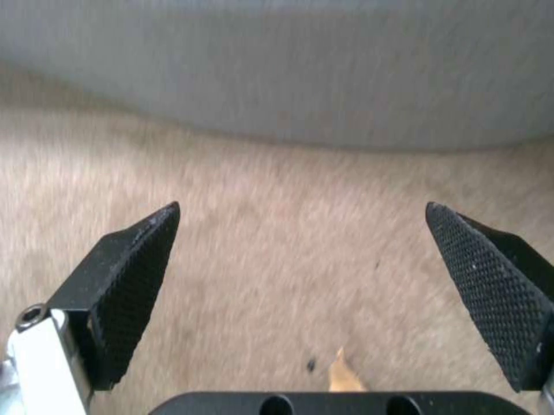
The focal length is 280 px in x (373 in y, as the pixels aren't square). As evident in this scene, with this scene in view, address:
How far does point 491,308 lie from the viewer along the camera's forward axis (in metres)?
0.086

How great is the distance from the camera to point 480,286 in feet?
0.295

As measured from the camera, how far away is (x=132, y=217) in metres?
0.406
